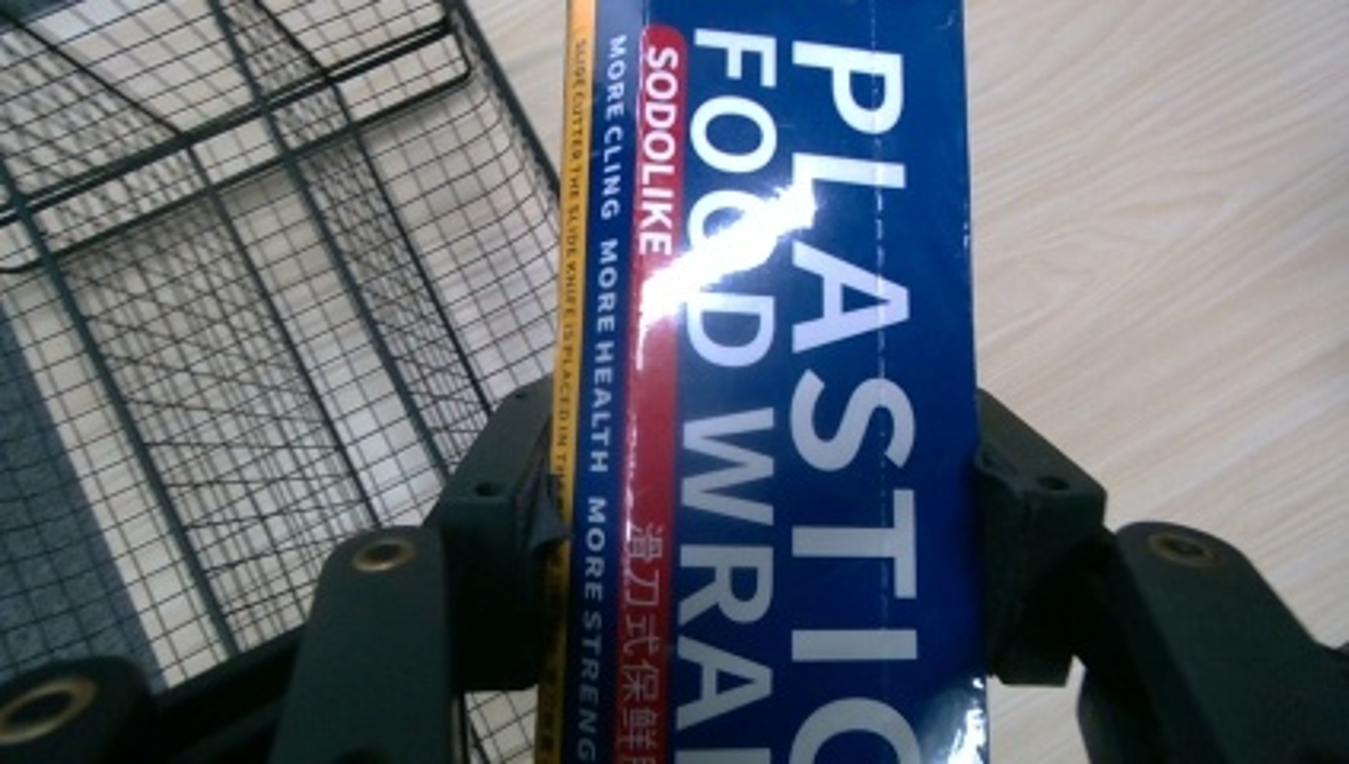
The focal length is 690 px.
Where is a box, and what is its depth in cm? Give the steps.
Location: (765, 431)
Opposite edges: (558, 382), (971, 382)
Size in pixels = 971 - 558 = 413 px
Physical size ~ 5.1 cm
Depth = focal length * physical size / size in pixels = 690 * 5.1 / 413 = 8.5 cm
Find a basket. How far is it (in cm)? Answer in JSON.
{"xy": [338, 103], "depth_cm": 34.9}
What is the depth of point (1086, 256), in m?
0.380
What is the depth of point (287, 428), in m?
0.341
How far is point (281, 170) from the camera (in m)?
0.351
